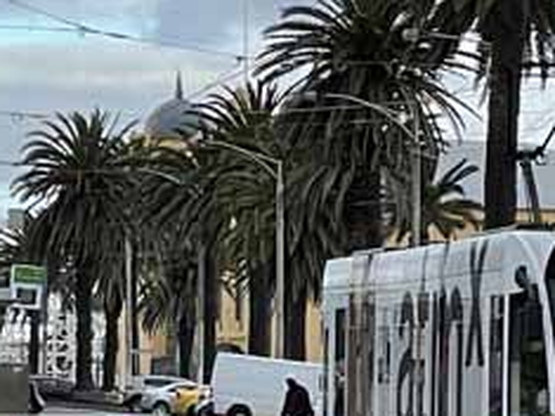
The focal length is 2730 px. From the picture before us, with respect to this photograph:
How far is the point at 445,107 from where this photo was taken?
2675 inches

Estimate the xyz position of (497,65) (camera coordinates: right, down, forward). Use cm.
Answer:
(394, -256, 4884)

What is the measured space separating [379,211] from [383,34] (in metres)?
6.90

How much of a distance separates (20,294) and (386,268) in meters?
11.5

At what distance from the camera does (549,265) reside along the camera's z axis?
2809 centimetres

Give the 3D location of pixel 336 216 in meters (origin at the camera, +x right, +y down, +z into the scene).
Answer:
(1.62, 0.23, 75.08)

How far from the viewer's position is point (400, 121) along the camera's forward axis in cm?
6938

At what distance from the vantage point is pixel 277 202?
78.4 m

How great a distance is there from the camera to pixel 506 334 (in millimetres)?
28376

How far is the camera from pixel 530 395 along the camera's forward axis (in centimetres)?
2794

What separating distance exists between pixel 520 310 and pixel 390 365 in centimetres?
535

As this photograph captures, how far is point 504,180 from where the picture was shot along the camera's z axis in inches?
1939

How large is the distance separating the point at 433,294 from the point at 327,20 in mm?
37862

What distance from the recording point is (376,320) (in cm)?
3426

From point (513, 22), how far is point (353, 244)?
2860 cm

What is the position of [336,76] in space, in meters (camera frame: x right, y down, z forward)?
(1.49, -3.30, 68.72)

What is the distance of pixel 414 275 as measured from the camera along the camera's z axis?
32.4m

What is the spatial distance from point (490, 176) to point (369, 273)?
1470 centimetres

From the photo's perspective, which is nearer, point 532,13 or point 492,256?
point 492,256
